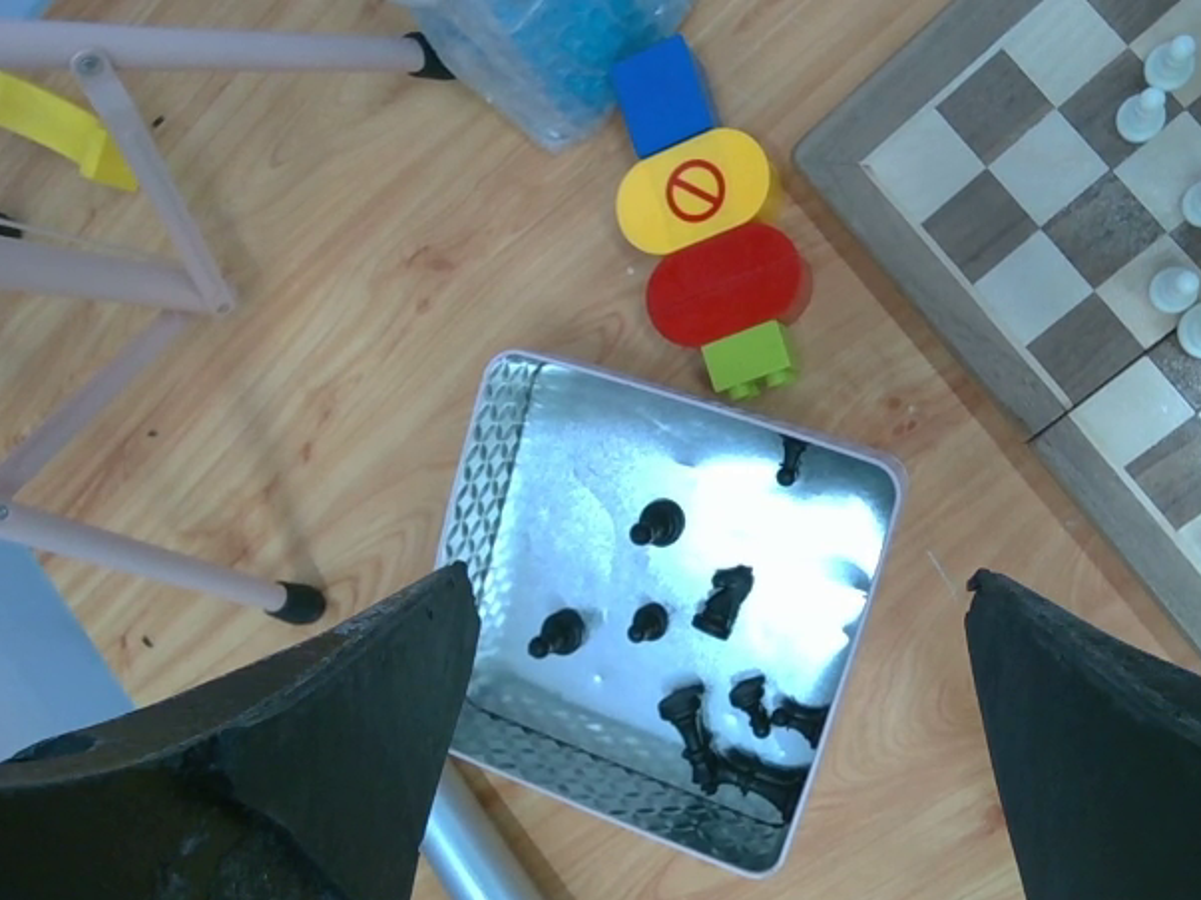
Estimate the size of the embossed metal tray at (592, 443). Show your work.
True span: about 17.7 cm
Edges: (583, 807), (704, 400)
Span in pixels = sqrt((704 - 583)^2 + (807 - 400)^2) = 425 px
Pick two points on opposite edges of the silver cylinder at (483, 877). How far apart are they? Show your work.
True span: about 3.1 cm
Edges: (452, 899), (513, 858)
Span in pixels = sqrt((513 - 452)^2 + (899 - 858)^2) = 73 px
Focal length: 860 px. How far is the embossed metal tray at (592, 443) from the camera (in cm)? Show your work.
Depth = focal length * true span / span in pixels = 860 * 17.7 / 425 = 35.8 cm
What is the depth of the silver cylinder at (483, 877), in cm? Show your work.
Depth = focal length * true span / span in pixels = 860 * 3.1 / 73 = 36.5 cm
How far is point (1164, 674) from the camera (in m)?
0.10
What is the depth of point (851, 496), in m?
0.36
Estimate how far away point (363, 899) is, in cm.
10.4
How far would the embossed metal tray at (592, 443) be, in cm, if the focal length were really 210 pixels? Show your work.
Depth = focal length * true span / span in pixels = 210 * 17.7 / 425 = 8.7 cm
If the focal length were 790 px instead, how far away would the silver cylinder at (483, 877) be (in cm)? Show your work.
Depth = focal length * true span / span in pixels = 790 * 3.1 / 73 = 33.5 cm
